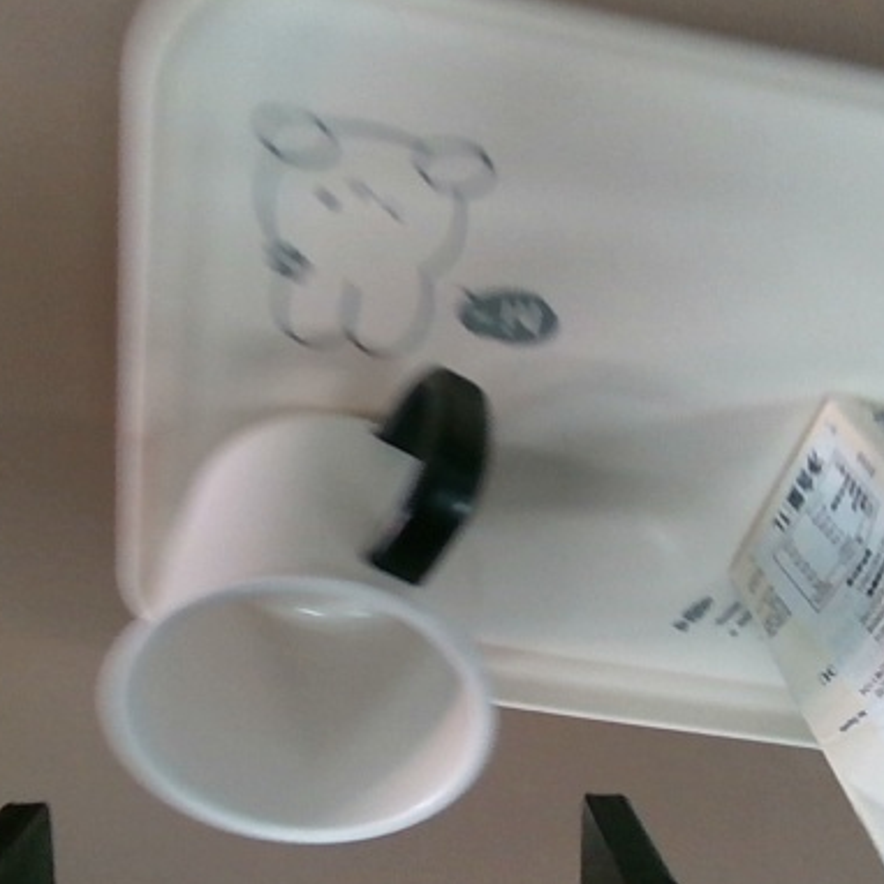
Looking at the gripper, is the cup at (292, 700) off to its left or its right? Left
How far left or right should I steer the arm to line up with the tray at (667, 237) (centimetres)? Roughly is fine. Right: 9 cm
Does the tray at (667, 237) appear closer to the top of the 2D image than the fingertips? Yes
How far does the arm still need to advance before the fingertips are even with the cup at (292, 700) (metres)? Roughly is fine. Approx. 0.12 m
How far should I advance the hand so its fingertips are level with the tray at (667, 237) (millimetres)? Approx. 86 mm
